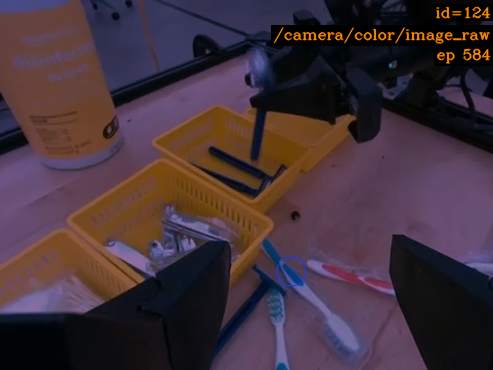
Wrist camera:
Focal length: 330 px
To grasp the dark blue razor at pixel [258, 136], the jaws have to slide left.
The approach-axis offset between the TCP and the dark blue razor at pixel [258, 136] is 23.5 cm.
